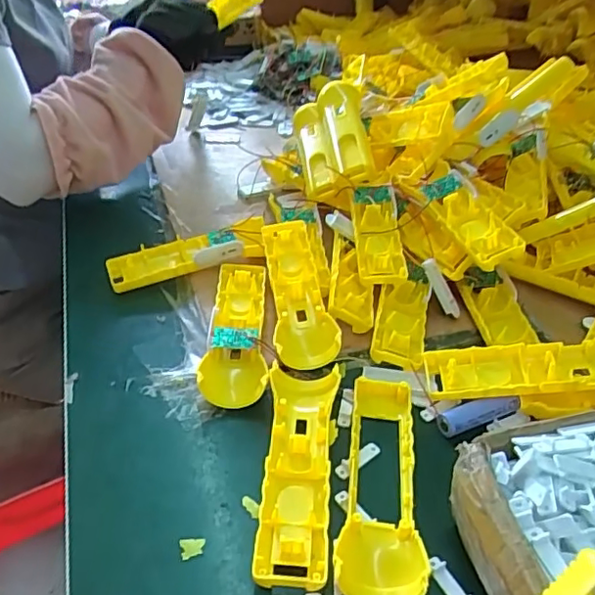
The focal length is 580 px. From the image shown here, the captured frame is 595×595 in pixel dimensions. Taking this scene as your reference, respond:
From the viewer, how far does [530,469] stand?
31.4cm

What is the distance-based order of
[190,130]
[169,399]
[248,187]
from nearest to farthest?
[169,399] → [248,187] → [190,130]

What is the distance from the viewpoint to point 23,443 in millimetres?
1360

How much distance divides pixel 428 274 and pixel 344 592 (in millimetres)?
287

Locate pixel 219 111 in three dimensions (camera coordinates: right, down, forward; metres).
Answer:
(-0.124, -0.298, 0.920)

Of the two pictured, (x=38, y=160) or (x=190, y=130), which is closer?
(x=38, y=160)

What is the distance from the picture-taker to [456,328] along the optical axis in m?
0.517

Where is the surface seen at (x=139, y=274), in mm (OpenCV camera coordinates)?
(-147, -21, 537)

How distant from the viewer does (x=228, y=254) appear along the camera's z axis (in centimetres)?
56.1

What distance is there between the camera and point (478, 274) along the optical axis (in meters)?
0.527

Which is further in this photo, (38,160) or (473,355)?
(38,160)

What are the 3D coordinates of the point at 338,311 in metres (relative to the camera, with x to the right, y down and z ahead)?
(0.034, 0.012, 0.488)

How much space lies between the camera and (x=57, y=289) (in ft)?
2.476

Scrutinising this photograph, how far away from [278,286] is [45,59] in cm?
42.9

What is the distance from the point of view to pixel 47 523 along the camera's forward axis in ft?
3.365

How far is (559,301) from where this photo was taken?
52.7 centimetres

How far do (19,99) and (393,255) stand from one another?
40.1 centimetres

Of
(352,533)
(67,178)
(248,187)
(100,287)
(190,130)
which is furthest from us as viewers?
(190,130)

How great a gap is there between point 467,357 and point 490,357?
18mm

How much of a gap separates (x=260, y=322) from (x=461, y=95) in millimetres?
334

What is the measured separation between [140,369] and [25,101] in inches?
12.16

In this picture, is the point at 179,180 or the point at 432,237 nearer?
the point at 432,237

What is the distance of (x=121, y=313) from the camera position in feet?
1.738
